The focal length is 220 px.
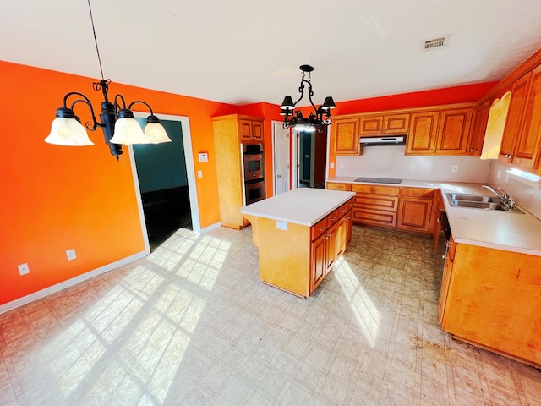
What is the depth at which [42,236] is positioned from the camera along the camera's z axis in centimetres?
250

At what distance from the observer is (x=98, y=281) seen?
282 cm

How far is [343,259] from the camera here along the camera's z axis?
3164 mm

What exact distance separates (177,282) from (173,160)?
5.89 metres

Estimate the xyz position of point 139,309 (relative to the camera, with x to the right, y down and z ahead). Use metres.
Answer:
(-1.35, 1.10, 2.32)

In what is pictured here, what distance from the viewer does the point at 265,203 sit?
271 cm

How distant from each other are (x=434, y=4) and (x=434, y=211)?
2.95m

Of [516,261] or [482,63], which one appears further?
[482,63]

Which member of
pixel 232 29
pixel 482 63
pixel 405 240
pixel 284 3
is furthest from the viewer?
pixel 405 240

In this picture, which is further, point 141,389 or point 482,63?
point 482,63

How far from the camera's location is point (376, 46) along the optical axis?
2.02 metres

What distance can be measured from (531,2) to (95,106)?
3966 millimetres

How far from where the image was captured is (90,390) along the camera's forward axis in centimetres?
155

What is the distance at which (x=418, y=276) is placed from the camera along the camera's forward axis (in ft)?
8.92

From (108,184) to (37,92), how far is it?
3.71 feet

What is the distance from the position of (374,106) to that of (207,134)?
124 inches

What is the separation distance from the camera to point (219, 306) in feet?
7.61

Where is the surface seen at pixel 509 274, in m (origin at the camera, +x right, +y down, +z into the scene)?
(1.68, 0.50, 1.58)

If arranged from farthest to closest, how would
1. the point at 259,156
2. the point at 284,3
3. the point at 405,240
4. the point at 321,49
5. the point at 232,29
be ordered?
1. the point at 259,156
2. the point at 405,240
3. the point at 321,49
4. the point at 232,29
5. the point at 284,3

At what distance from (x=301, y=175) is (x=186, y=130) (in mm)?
4968

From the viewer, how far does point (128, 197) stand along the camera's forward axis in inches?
124

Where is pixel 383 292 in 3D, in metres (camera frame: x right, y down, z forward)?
(1.24, 0.98, 2.47)

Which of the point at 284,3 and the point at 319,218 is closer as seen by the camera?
the point at 284,3
